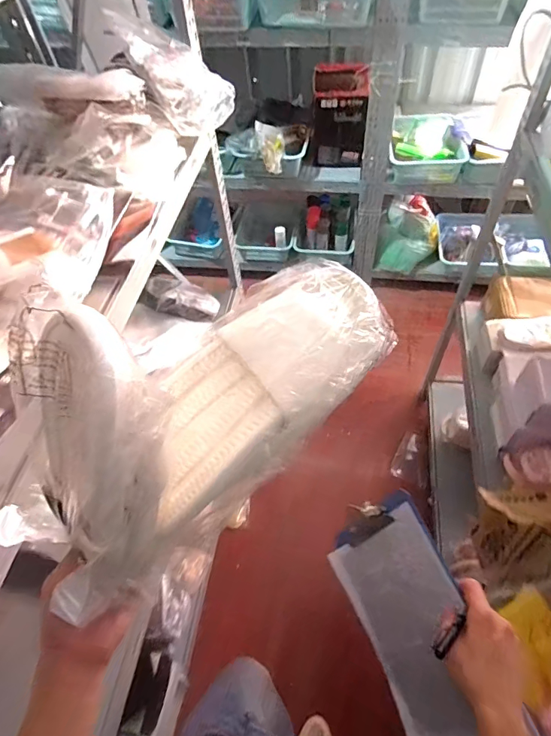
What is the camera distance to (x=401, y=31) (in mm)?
1310

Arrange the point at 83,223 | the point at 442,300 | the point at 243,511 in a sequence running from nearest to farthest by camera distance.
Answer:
the point at 83,223, the point at 243,511, the point at 442,300

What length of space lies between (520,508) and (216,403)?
70.9cm

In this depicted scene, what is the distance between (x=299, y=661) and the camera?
4.078ft

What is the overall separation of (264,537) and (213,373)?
1.278 m

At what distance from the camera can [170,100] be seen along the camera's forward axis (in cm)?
85.7

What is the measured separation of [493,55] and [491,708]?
6.802 feet

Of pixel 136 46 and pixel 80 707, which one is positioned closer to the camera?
pixel 80 707

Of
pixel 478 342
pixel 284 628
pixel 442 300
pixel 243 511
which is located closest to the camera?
pixel 478 342

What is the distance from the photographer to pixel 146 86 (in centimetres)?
84.5

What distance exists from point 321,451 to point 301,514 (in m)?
0.243

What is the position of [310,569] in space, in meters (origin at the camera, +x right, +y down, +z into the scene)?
(0.121, 0.681, 1.390)

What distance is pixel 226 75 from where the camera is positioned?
1887mm

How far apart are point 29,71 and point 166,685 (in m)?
1.428

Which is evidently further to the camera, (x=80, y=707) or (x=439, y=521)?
(x=439, y=521)

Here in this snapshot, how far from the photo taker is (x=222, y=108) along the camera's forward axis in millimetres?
920

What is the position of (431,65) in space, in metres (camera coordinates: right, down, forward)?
(0.648, -1.244, 1.733)

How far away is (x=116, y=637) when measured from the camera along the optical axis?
393mm

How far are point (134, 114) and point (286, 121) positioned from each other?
109.9 centimetres

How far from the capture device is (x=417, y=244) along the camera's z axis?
1895 mm

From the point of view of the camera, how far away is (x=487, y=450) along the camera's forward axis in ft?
3.336

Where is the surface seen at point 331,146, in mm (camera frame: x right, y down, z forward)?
(228, -880, 1686)

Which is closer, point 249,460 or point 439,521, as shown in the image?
point 249,460
